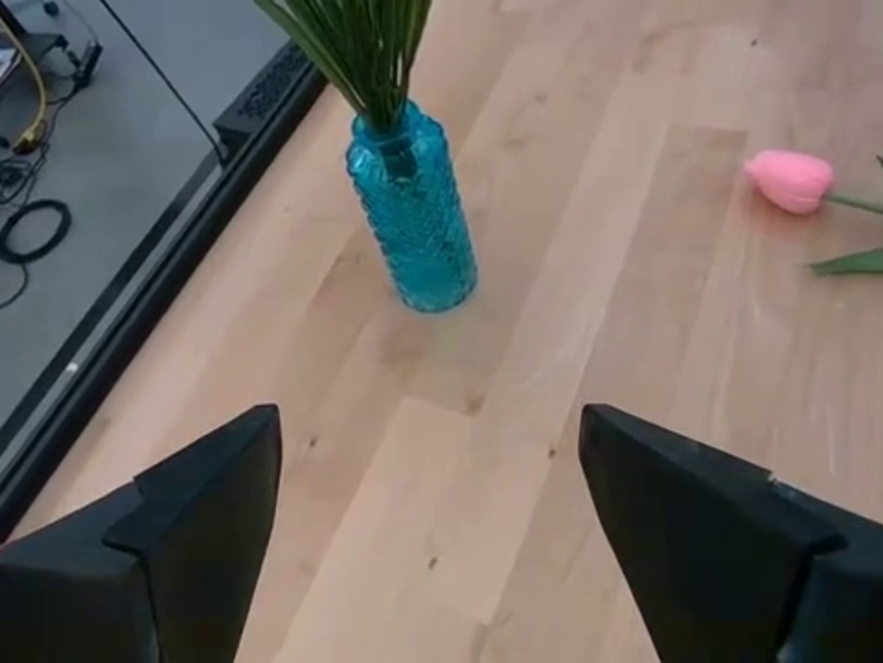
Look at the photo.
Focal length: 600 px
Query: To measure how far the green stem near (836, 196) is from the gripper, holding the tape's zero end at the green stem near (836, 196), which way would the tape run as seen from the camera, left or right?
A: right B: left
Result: B
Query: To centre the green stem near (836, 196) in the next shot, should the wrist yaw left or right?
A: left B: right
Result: B
